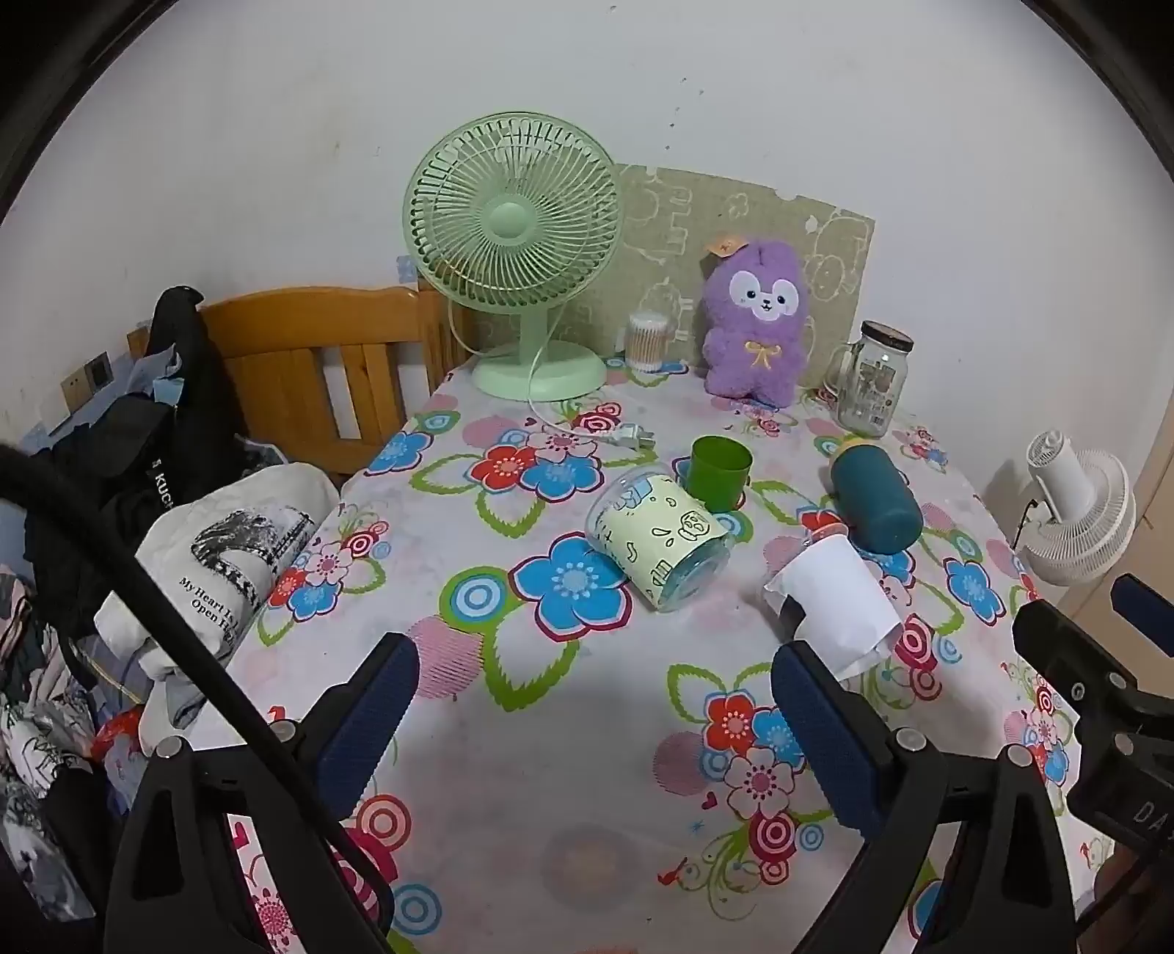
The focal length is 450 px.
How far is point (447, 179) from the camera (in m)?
0.323
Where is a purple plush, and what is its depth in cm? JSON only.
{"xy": [756, 323], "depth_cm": 49.2}
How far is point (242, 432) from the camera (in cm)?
74.6
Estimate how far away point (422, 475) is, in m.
0.393
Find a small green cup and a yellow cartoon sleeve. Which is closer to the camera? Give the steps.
Small green cup: pixel (720, 472), depth ≈ 34.7 cm
Yellow cartoon sleeve: pixel (661, 540), depth ≈ 26.2 cm
Depths: 26.2 < 34.7
Closer to the camera: yellow cartoon sleeve
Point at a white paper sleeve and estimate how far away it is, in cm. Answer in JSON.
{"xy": [837, 591], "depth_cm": 22.9}
